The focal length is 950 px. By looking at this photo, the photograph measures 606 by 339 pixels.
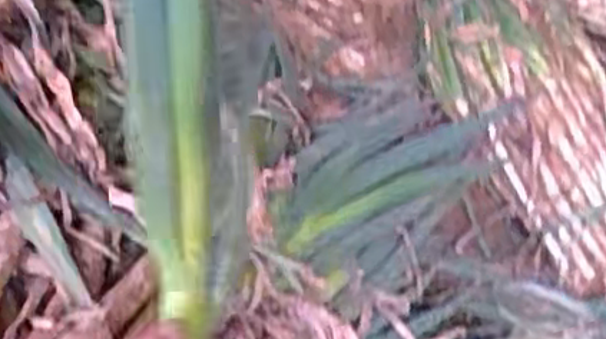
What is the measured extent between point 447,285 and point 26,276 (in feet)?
2.566

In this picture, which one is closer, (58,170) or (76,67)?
(58,170)

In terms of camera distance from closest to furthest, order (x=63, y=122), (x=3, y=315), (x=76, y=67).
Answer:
1. (x=3, y=315)
2. (x=63, y=122)
3. (x=76, y=67)

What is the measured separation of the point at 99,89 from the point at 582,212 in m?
0.793

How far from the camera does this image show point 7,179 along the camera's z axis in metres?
0.742

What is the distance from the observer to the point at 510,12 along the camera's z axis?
152.6 centimetres

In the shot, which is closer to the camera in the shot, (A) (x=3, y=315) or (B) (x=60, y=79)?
(A) (x=3, y=315)

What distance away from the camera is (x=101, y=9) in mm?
931

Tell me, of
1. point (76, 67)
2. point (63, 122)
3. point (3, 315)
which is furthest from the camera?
point (76, 67)

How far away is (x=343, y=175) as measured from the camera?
960 millimetres

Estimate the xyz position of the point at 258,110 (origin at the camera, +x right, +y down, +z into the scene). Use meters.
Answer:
(-0.043, -0.056, 0.913)

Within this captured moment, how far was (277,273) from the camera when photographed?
0.813 meters

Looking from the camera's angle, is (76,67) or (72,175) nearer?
(72,175)

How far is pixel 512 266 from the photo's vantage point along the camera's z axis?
4.638ft

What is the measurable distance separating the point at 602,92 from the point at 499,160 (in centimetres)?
19.0

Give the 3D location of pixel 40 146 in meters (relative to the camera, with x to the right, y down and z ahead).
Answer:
(-0.209, -0.018, 0.753)

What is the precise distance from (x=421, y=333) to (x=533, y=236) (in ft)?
1.464

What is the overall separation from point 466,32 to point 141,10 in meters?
0.576

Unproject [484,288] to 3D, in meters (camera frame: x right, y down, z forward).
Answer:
(0.260, 0.171, 1.380)

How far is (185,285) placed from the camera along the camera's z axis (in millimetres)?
451

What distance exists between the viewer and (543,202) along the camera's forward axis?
1.402 meters

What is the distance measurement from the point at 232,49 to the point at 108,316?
17.12 inches

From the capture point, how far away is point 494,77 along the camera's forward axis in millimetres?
1442
